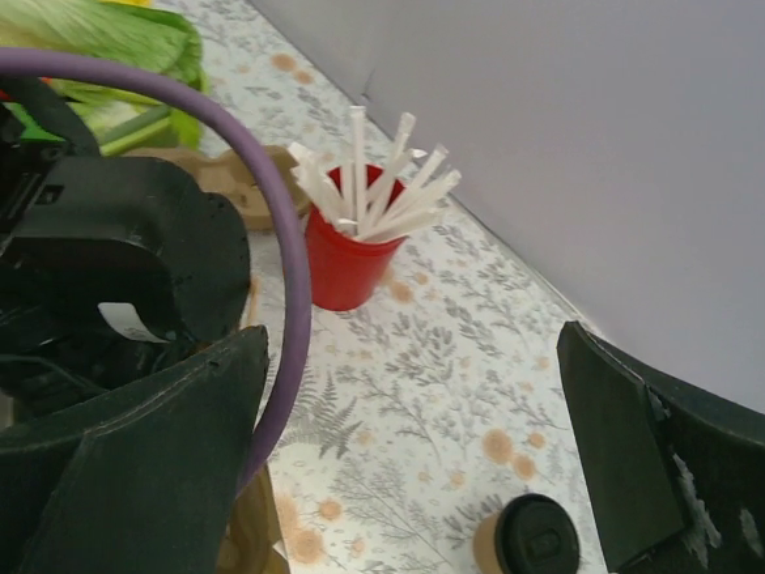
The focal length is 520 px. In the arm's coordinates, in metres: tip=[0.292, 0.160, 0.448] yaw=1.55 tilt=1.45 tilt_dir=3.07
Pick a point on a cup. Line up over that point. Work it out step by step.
Cup: pixel (347, 266)
Where the gripper would land: (271, 519)
Offset right in the image ≈ 0.033 m
Offset up in the image ≈ 0.231 m
Image right, in the arm's axes = (cos(yaw), sin(yaw)) = (cos(1.55), sin(1.55)) = (0.021, 1.000)
Image up, in the arm's axes = (-sin(yaw), cos(yaw)) = (-1.000, 0.021)
Move = offset right · image right + offset up · image up = 0.033 · (0.021, 1.000) + 0.231 · (-1.000, 0.021) = (-0.230, 0.038) m
Goal = tip + move = (0.292, 0.160) + (-0.230, 0.038) = (0.062, 0.198) m
Distance to move = √((-0.230)² + 0.038²) = 0.233 m
Lined up to begin with (within 0.02 m)? 0.233 ≥ 0.02, so no
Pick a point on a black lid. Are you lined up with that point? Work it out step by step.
Black lid: pixel (536, 538)
Where the gripper would land: (271, 519)
Offset right in the image ≈ 0.231 m
Offset up in the image ≈ -0.017 m
Image right, in the arm's axes = (cos(yaw), sin(yaw)) = (cos(1.55), sin(1.55)) = (0.021, 1.000)
Image up, in the arm's axes = (-sin(yaw), cos(yaw)) = (-1.000, 0.021)
Move = offset right · image right + offset up · image up = 0.231 · (0.021, 1.000) + (-0.017) · (-1.000, 0.021) = (0.022, 0.231) m
Goal = tip + move = (0.292, 0.160) + (0.022, 0.231) = (0.314, 0.391) m
Distance to move = √(0.022² + 0.231²) = 0.232 m
Lined up (within 0.02 m)? 0.232 ≥ 0.02, so no
